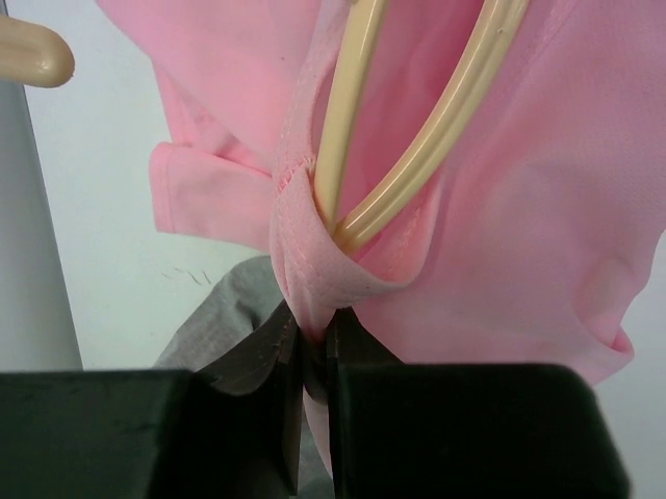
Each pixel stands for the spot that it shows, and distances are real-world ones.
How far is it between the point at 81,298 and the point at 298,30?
44.2cm

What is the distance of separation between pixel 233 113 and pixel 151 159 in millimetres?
74

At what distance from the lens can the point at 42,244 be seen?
0.519 meters

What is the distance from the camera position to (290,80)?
0.279 m

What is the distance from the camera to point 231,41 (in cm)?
28.6

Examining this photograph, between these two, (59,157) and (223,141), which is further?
(59,157)

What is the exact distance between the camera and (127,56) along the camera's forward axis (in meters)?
0.331

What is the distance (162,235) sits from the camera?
39.7cm

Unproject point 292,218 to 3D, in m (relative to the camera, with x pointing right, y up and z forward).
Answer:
(-0.011, 0.008, 0.104)

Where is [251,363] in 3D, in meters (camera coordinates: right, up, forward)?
(-0.017, -0.023, 0.082)

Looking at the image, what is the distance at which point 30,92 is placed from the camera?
1.319 ft

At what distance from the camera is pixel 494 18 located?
0.089 metres

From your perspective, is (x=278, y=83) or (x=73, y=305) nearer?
(x=278, y=83)

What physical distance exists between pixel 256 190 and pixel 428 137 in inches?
9.20

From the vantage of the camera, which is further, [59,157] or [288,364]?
[59,157]

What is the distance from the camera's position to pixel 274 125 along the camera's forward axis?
29.6 centimetres

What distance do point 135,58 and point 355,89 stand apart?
312 mm

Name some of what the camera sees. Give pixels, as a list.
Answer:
- pink t-shirt (520,208)
- hanger (335,146)
